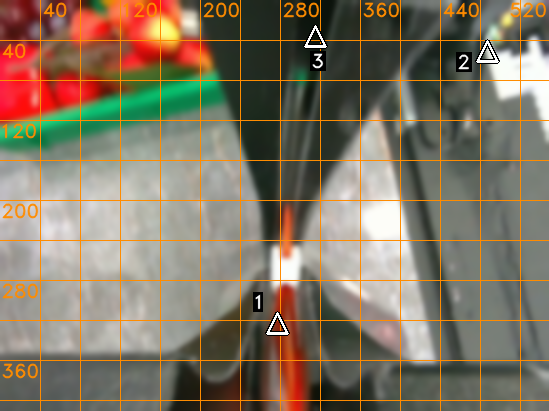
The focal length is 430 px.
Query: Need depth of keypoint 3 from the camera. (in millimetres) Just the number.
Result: 101
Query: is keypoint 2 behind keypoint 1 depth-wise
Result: yes
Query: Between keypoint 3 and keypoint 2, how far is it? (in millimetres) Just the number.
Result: 355
